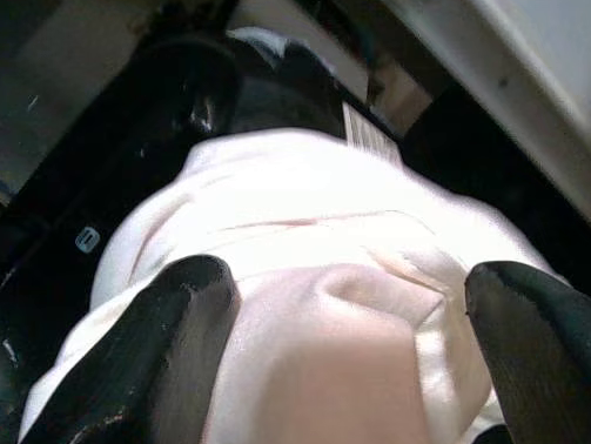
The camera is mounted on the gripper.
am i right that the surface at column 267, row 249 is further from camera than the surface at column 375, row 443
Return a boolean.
true

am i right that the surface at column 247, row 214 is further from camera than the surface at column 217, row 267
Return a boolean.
true

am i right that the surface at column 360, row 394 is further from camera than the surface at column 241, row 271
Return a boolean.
false

